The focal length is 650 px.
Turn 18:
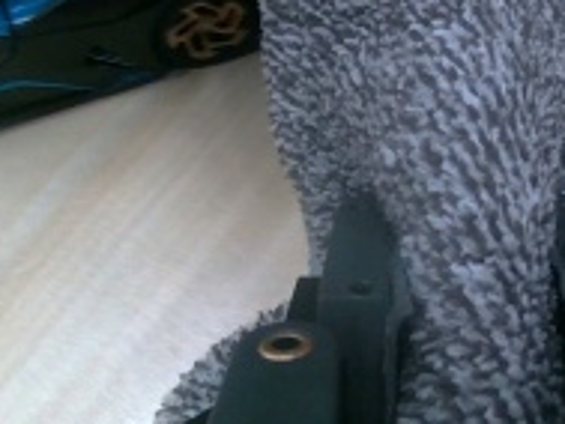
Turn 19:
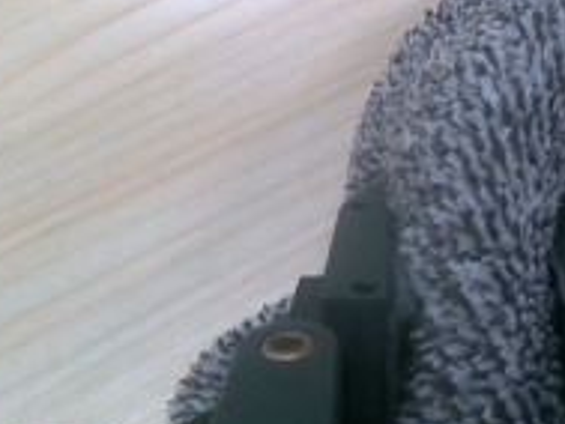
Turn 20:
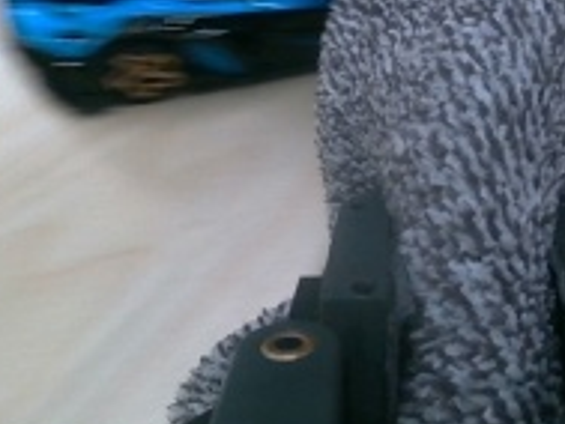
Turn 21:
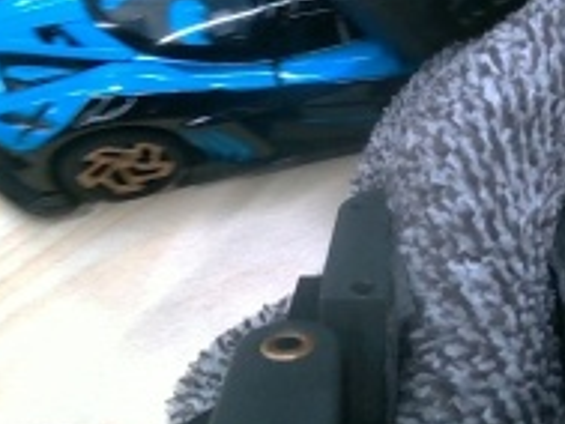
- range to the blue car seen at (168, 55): 12 centimetres
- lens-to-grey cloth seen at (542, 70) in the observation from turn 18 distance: 9 centimetres
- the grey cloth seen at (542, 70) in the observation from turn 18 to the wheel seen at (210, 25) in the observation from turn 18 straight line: 7 centimetres
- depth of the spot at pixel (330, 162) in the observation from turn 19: 14 centimetres
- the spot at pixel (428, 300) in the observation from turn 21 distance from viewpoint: 7 centimetres
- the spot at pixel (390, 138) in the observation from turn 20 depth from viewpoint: 9 centimetres
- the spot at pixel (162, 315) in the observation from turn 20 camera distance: 16 centimetres
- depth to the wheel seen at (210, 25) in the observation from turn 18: 14 centimetres
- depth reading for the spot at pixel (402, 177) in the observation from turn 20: 9 centimetres
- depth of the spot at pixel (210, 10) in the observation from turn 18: 13 centimetres
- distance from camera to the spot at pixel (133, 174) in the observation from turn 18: 14 centimetres
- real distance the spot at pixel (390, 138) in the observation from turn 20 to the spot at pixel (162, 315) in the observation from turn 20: 9 centimetres
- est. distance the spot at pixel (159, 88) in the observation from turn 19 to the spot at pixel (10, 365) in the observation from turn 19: 7 centimetres
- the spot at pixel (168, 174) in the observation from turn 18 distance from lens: 14 centimetres
